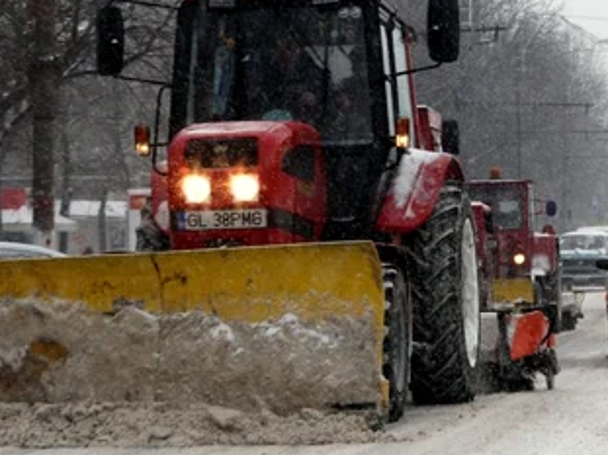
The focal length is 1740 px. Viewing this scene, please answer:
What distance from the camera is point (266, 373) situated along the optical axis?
9.96 m

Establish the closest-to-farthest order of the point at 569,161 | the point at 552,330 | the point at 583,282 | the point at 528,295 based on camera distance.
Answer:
1. the point at 552,330
2. the point at 528,295
3. the point at 583,282
4. the point at 569,161

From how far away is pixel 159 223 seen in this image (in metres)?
11.2

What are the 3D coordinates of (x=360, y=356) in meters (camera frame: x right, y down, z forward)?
(0.32, 0.73, 9.91)

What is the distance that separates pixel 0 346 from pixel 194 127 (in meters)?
1.79

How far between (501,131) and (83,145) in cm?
1395

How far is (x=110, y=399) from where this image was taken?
10.2m

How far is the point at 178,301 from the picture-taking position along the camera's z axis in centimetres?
1013

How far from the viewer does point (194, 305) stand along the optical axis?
10120 mm

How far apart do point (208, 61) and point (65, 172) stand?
36717 mm

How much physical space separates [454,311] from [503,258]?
13833mm

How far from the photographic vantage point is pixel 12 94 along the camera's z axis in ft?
86.6

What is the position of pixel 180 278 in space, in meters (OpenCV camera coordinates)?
(-0.71, 0.30, 10.14)

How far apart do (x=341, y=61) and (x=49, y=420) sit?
318cm

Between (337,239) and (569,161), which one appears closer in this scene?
(337,239)

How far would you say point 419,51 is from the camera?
1881 inches

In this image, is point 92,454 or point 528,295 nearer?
point 92,454

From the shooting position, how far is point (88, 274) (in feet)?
33.8

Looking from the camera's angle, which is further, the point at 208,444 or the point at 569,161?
the point at 569,161

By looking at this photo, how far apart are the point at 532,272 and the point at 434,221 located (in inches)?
539

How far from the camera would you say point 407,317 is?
11063 millimetres

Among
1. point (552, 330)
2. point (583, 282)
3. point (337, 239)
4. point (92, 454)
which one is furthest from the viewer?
point (583, 282)

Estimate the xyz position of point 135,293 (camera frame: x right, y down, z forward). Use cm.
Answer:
(-98, 39, 1019)
